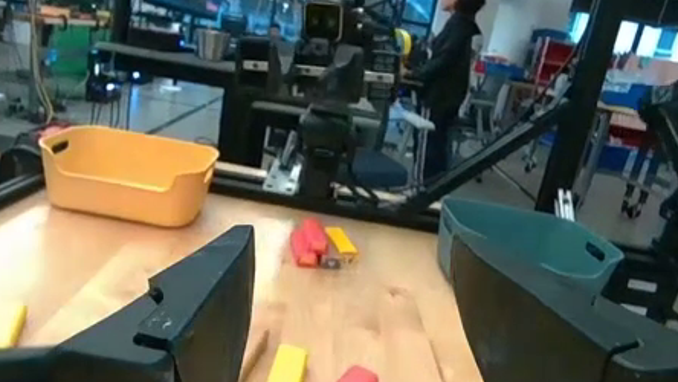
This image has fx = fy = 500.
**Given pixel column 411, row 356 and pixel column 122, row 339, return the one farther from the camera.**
pixel column 411, row 356

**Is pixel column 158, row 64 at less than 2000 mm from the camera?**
yes

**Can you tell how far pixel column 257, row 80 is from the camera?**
568 mm

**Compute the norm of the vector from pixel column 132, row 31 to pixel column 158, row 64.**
135 mm

